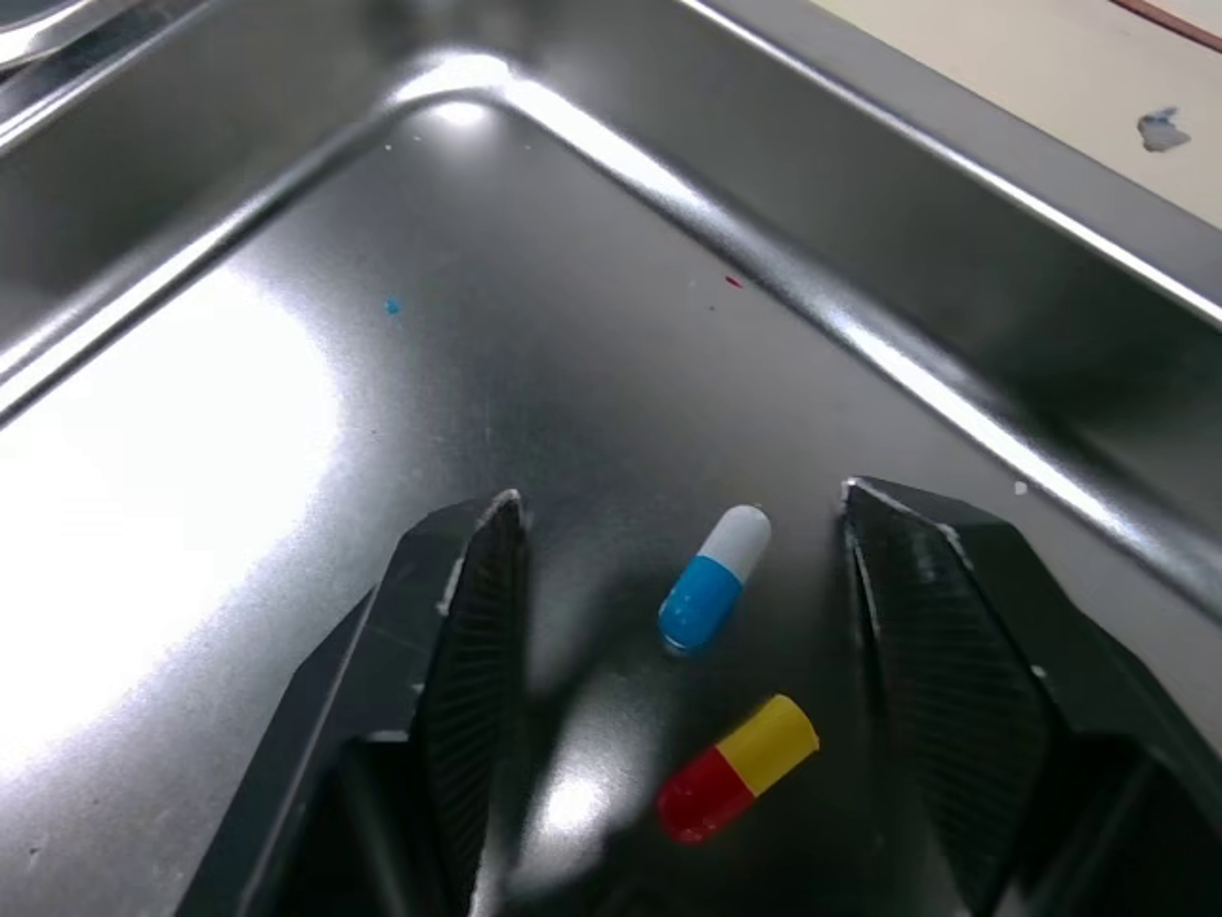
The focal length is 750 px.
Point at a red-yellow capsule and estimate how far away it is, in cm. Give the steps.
Pixel: (732, 774)
Endpoints: (665, 828), (805, 716)
Apparent size = √((805 - 665)² + (828 - 716)²) = 179 px
True size ≈ 2.2 cm
Depth = focal length × true size / apparent size = 750 × 2.2 / 179 = 9.2 cm
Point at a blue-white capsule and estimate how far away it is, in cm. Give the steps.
Pixel: (697, 606)
Endpoints: (670, 646), (761, 510)
Apparent size = √((761 - 670)² + (646 - 510)²) = 164 px
True size ≈ 2.3 cm
Depth = focal length × true size / apparent size = 750 × 2.3 / 164 = 10.5 cm
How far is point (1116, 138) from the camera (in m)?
0.124
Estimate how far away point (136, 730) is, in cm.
9.6
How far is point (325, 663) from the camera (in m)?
0.066
